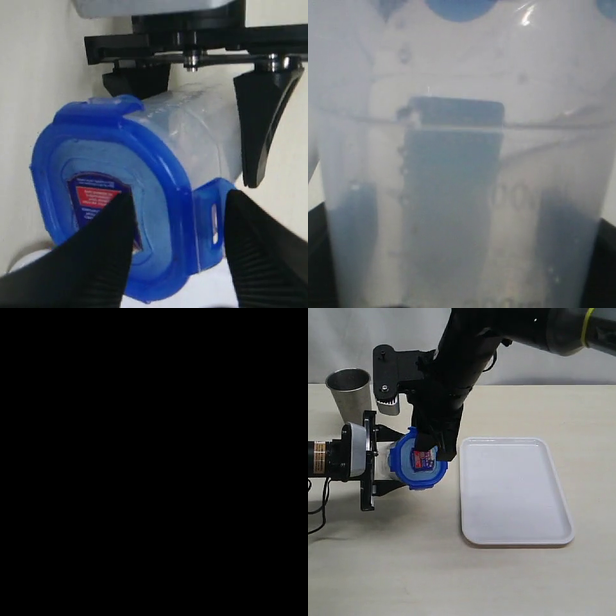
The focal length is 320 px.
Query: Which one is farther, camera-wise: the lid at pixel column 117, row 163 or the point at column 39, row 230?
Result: the point at column 39, row 230
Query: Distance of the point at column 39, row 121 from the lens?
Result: 268 millimeters
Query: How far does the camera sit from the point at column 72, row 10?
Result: 269 millimeters
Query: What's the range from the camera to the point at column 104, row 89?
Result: 276 millimeters
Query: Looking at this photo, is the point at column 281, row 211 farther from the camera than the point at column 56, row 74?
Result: yes
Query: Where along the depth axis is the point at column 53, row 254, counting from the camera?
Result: 76 millimeters
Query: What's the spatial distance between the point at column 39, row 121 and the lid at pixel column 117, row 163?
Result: 173 millimeters
